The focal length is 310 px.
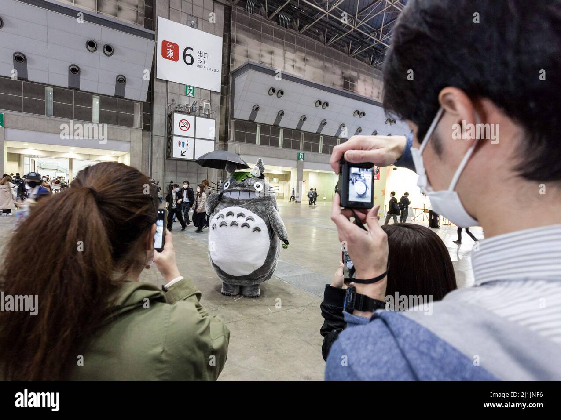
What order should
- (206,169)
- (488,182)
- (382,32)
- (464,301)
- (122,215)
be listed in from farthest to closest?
(382,32), (206,169), (122,215), (488,182), (464,301)

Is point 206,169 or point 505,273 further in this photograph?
point 206,169

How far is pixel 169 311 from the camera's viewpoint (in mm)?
964

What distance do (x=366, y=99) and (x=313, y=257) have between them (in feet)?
70.2

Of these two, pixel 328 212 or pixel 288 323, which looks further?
pixel 328 212

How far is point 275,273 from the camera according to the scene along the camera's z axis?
512 cm

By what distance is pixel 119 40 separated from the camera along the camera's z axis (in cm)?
1563

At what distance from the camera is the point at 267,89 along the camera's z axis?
798 inches

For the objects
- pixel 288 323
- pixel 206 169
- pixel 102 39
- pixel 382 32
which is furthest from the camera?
pixel 382 32

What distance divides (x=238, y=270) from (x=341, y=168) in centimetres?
290

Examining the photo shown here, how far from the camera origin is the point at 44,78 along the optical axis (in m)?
15.1

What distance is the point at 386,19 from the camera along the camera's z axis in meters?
23.3

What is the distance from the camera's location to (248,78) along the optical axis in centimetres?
1896

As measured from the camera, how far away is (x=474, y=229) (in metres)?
11.0

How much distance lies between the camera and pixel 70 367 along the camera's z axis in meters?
0.86

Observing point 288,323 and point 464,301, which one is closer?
point 464,301

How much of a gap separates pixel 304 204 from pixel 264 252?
20239mm

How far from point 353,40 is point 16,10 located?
69.8 ft

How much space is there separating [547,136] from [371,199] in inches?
28.5

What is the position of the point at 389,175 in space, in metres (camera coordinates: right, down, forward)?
(5.37, -1.68, 15.20)

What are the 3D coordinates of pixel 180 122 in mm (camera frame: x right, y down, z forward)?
(-5684, -4948, 17442)

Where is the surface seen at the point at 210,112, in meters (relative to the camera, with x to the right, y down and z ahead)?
(-4.38, -6.17, 19.42)

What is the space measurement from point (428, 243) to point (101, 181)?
4.47 ft
